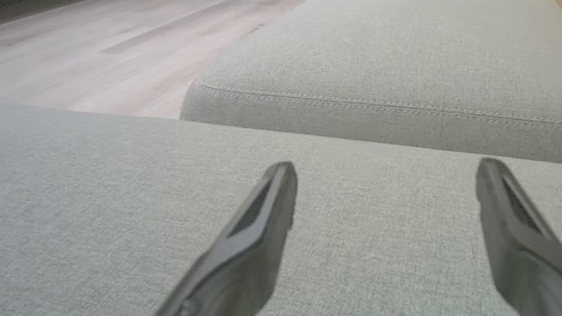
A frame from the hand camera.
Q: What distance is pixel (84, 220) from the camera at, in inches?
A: 10.8 in from the camera.
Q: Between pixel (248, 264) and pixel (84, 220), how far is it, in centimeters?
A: Just about 21.4 cm.
